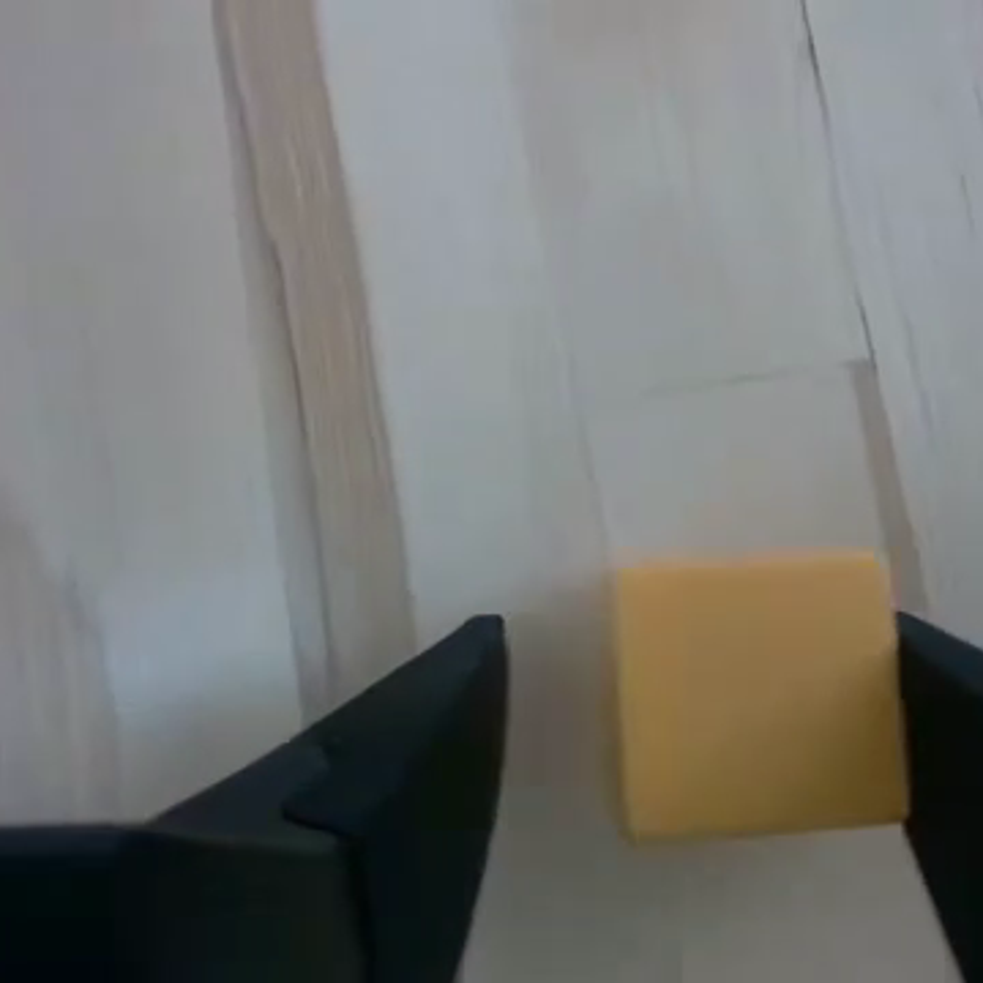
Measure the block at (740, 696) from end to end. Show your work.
True size ~ 2.9 cm
Edges: (620, 704), (895, 688)
Size in the image = sqrt((895 - 620)**2 + (704 - 688)**2) = 275 px
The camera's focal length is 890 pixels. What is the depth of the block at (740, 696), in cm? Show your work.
Distance = focal length * true size / size in the image = 890 * 2.9 / 275 = 9.4 cm
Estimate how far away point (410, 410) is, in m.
0.124
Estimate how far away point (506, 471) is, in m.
0.124
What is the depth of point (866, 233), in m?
0.136
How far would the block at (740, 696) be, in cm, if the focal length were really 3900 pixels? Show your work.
Distance = focal length * true size / size in the image = 3900 * 2.9 / 275 = 41.1 cm
